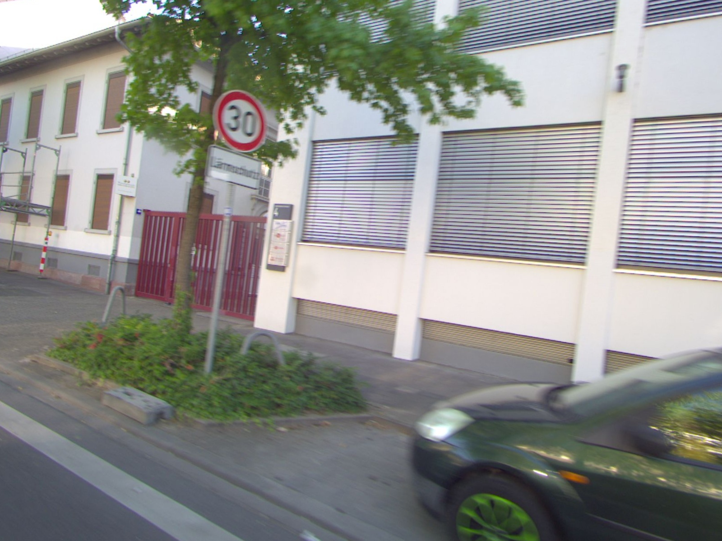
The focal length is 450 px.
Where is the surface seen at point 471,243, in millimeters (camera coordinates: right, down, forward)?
(2047, -471, 8250)

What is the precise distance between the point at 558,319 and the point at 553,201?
1937 millimetres

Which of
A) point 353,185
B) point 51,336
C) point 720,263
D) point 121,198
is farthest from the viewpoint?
point 121,198

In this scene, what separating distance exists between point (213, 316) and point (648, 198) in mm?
10120

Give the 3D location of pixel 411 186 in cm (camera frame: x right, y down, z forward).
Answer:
(101, -163, 901)

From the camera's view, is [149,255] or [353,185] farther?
[149,255]

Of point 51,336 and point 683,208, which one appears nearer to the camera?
point 683,208

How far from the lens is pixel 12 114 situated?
18.7 m

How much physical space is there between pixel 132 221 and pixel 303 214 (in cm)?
661

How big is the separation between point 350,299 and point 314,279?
1049 millimetres

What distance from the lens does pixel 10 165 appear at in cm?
1842

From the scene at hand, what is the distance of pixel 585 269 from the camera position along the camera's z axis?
23.4 feet

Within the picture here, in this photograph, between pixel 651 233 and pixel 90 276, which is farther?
pixel 90 276

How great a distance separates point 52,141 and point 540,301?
18.0m

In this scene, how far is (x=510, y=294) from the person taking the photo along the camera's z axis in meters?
7.76

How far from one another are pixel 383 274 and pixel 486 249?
82.5 inches

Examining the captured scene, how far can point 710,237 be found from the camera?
6.45 meters

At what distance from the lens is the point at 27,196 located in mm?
15058

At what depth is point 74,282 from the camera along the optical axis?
15.0m

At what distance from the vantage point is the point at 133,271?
1375 cm

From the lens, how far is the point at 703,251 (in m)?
6.48

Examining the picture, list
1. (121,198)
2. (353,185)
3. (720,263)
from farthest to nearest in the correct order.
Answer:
1. (121,198)
2. (353,185)
3. (720,263)

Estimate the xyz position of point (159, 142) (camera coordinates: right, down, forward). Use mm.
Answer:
(-2783, -1705, 6187)
